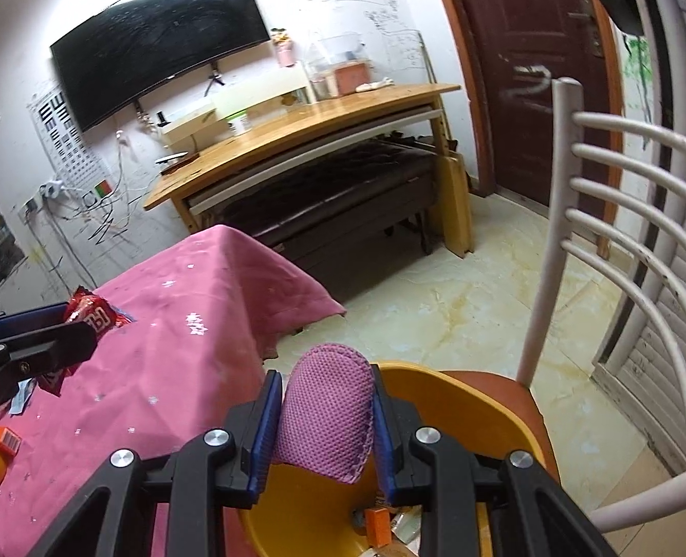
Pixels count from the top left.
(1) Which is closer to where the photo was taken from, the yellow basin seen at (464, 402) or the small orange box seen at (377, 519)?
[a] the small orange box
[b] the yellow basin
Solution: [b]
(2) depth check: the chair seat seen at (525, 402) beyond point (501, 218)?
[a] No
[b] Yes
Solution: [a]
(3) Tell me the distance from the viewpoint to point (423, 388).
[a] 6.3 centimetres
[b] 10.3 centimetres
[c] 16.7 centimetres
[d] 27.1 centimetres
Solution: [d]
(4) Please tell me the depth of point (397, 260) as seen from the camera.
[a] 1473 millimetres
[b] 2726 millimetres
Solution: [a]
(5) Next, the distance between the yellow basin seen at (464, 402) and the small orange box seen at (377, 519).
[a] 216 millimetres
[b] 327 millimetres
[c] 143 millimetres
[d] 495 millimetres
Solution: [a]
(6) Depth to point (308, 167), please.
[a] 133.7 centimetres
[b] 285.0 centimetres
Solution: [a]
